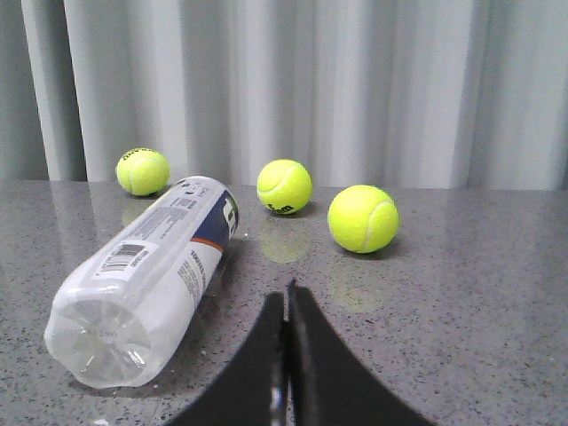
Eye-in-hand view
From the viewpoint of this photo, pixel (x=332, y=264) is 40.0 cm away.
The distance from the camera to pixel (x=530, y=318) comes out to 31.9 cm.
Seen from the camera, pixel (x=159, y=67) lies at a depth of 62.7 cm.
In the real scene, pixel (x=332, y=264) and pixel (x=159, y=67) are separated by 40.4 cm, point to point.
